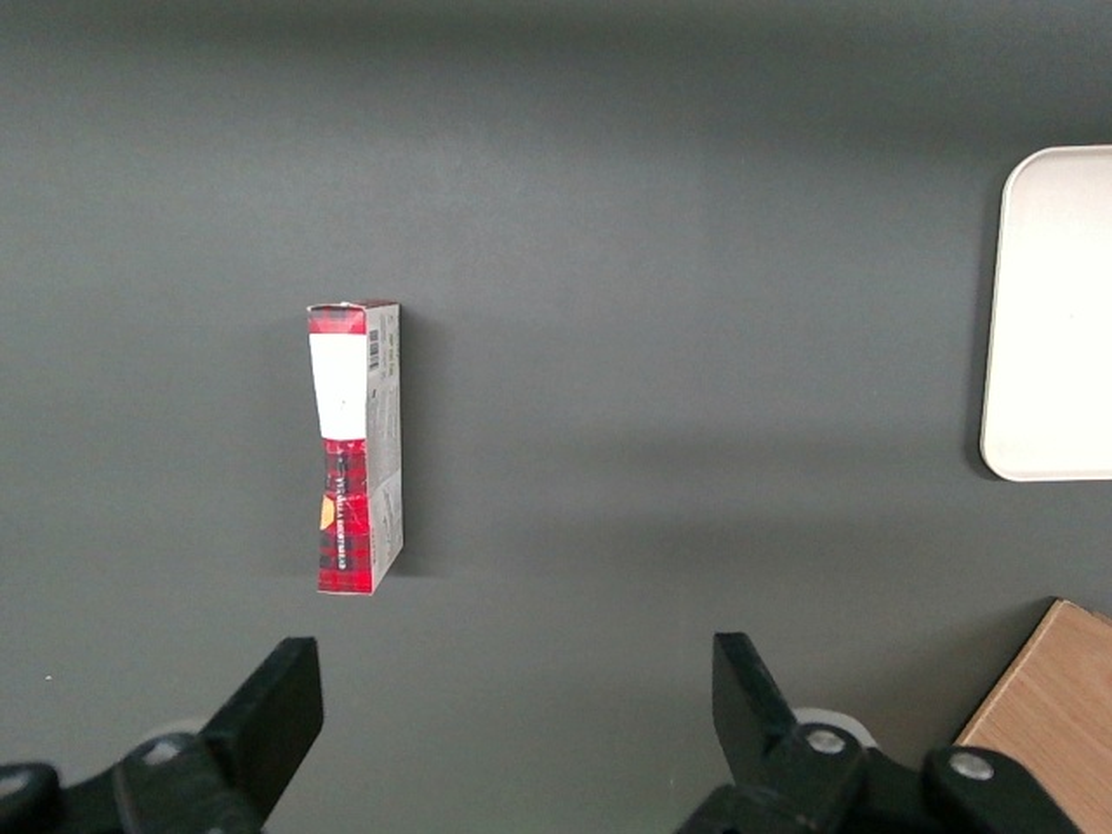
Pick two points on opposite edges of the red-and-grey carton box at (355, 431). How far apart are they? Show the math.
Real size: about 20.0 cm
Endpoints: (353, 303), (358, 593)
Apparent size = sqrt((358 - 353)^2 + (593 - 303)^2) = 290 px
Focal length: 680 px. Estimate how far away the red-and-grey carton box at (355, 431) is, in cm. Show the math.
Distance = focal length * real size / apparent size = 680 * 20.0 / 290 = 46.9 cm
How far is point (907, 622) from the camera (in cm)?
57.8
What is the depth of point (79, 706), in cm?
58.4
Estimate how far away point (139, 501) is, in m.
0.549
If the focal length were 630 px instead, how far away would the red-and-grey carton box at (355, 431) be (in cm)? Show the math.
Distance = focal length * real size / apparent size = 630 * 20.0 / 290 = 43.4 cm
